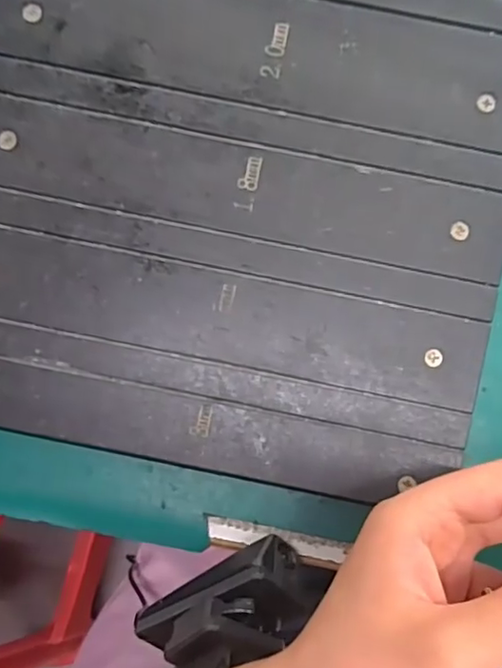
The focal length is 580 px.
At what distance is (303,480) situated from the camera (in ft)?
0.753

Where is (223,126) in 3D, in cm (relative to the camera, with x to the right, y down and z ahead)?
(-0.9, -7.9, 26.6)

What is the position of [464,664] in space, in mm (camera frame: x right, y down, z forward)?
(58, 90, 139)

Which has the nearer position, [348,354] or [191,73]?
[348,354]

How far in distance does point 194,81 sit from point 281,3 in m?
0.047

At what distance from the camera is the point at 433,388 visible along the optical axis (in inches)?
9.23

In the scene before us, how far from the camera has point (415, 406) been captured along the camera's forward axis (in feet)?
0.766

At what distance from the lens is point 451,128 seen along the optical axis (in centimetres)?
25.7

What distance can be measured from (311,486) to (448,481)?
67 millimetres

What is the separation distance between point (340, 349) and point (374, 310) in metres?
0.021

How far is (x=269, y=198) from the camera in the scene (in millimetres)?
257

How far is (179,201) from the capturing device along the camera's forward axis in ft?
0.850

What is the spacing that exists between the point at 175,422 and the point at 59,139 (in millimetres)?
126

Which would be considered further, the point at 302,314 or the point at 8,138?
the point at 8,138

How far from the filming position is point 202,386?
0.242m

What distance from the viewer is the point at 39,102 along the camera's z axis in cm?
27.3

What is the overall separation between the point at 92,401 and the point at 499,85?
0.209m

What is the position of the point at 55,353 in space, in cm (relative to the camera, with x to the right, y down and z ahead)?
(-7.9, 1.2, 25.0)

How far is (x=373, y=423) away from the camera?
23.3 cm

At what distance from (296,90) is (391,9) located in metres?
0.050

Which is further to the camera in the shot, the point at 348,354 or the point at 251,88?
the point at 251,88
